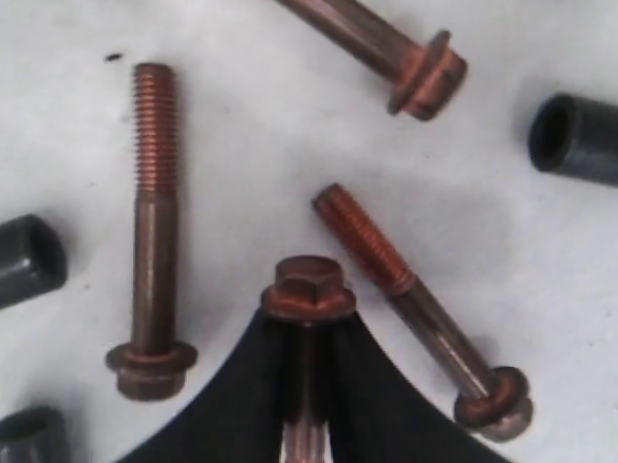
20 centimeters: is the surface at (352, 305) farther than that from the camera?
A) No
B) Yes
A)
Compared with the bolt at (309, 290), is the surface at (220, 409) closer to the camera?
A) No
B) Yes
B)
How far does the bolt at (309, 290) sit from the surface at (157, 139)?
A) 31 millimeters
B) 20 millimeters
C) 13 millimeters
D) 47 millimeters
D)
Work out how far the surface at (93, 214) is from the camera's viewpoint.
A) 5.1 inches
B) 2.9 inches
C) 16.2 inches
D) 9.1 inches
A)
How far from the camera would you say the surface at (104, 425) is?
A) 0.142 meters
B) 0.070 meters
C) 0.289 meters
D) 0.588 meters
A)
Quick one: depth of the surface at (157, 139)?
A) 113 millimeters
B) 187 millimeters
A)
